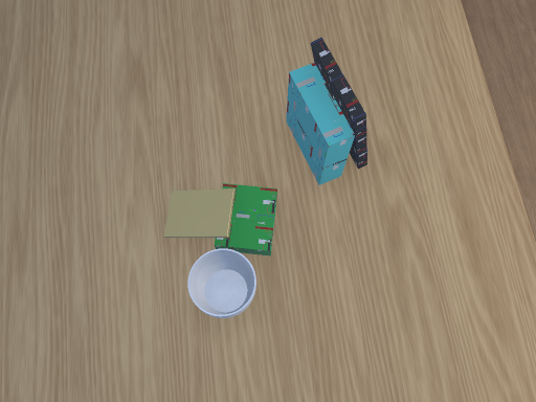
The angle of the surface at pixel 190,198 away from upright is 69 degrees.
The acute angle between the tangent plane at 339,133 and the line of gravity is 89 degrees.
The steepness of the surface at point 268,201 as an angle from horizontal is 0 degrees.
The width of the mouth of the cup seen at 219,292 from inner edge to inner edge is 3.3 inches.
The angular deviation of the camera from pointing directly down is 20 degrees.
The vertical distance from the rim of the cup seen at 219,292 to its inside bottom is 2.5 inches.
